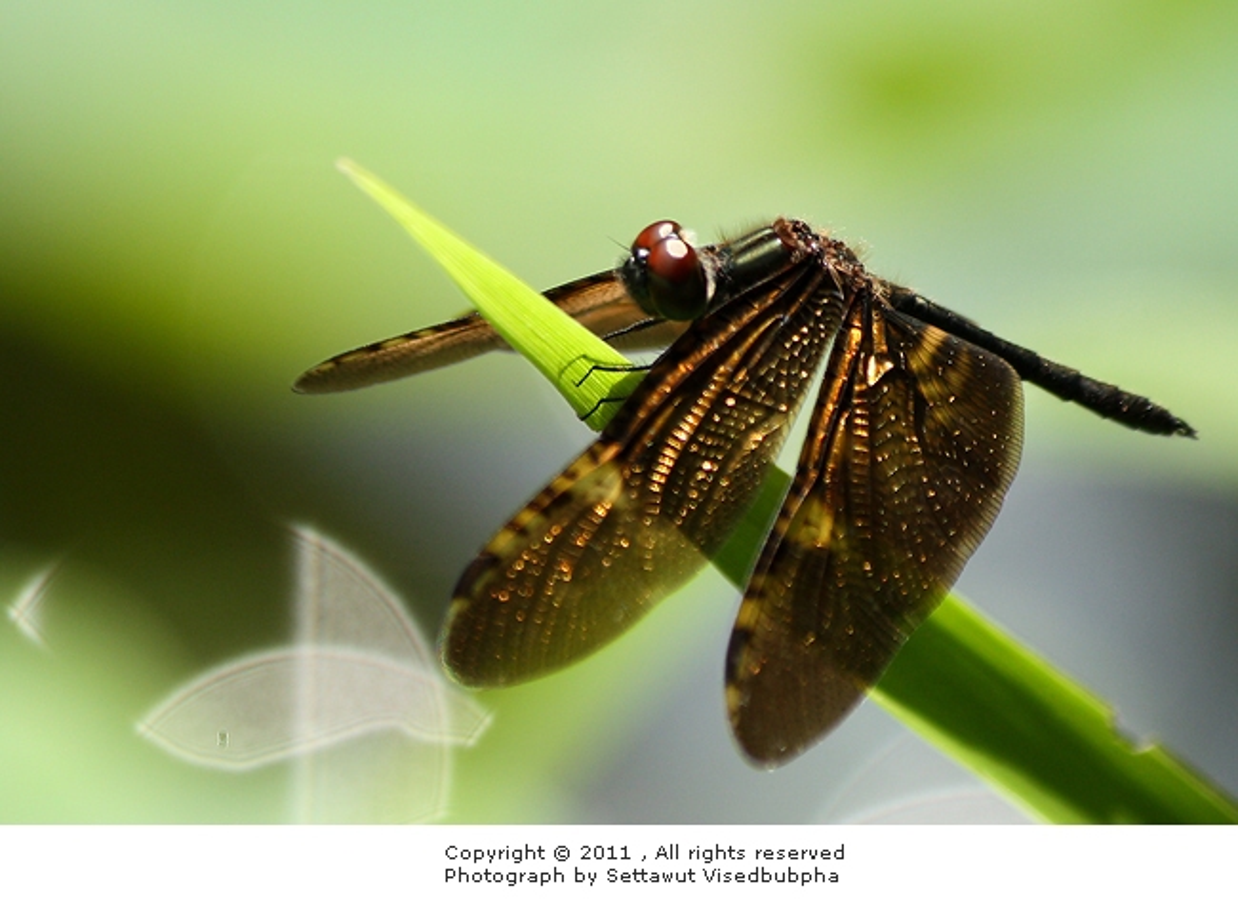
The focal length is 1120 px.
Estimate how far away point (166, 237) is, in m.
0.087
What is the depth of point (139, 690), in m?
0.077
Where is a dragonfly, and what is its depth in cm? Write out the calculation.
Pixel: (720, 446)
Edge pixels: (461, 576), (1162, 408)
Size in the image = sqrt((1162 - 461)^2 + (576 - 408)^2) = 721 px
Actual size ≈ 4.0 cm
Depth = focal length * actual size / size in the image = 1120 * 4.0 / 721 = 6.2 cm
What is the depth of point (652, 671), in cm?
8.3
